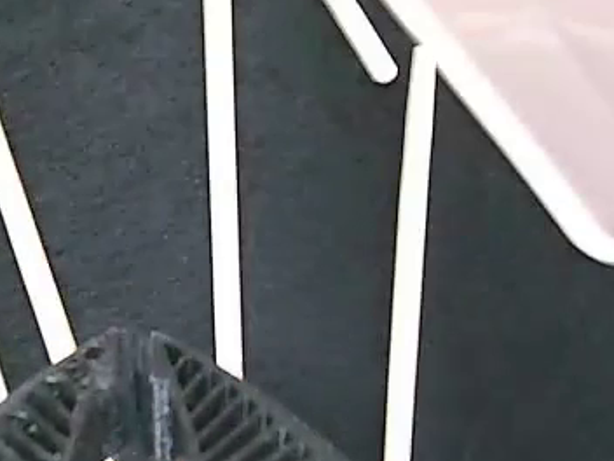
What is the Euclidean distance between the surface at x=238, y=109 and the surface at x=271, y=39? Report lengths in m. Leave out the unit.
0.019
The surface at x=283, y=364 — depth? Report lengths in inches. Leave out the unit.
7.0
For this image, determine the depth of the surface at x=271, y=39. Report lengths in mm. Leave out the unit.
188
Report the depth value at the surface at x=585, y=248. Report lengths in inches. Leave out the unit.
8.3
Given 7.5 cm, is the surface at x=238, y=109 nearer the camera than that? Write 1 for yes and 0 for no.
0
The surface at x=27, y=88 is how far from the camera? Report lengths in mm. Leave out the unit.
165
